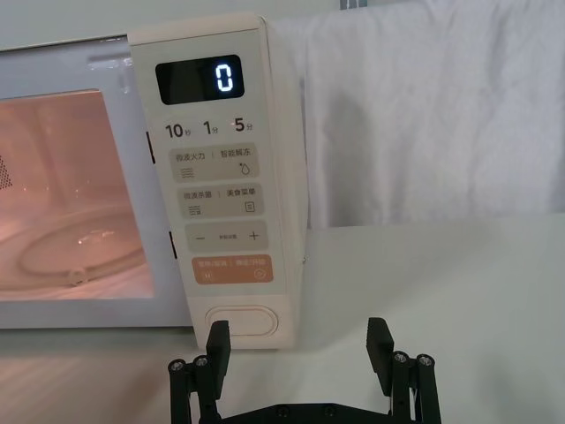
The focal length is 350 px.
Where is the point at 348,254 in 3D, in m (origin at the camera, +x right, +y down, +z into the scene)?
(0.084, 0.051, 0.438)

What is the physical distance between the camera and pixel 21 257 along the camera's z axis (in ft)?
1.31

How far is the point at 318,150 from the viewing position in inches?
22.10

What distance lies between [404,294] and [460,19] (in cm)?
39.8

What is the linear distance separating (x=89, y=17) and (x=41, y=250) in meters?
0.45

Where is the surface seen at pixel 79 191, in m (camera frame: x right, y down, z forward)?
(-0.331, -0.037, 0.566)

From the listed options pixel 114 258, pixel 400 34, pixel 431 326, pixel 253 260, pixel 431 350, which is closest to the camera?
pixel 253 260

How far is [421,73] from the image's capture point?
1.670 feet

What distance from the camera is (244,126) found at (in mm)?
214

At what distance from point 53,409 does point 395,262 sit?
35.3cm

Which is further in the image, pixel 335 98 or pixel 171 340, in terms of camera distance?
pixel 335 98

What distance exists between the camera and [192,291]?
0.26m

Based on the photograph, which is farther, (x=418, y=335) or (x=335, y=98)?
(x=335, y=98)

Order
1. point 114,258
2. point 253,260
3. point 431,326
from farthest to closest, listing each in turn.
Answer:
point 114,258 → point 431,326 → point 253,260

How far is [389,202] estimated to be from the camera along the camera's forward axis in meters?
0.58

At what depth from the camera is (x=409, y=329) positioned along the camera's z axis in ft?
1.00

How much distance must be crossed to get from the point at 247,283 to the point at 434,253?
0.875ft

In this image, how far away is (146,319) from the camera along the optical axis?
1.011 ft

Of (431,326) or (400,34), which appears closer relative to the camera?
(431,326)

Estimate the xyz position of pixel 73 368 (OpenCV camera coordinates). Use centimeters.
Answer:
(-17.7, 13.2, 29.4)

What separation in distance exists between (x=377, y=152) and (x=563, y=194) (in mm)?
308

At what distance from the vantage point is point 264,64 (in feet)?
0.66

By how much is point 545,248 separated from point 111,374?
0.48 metres
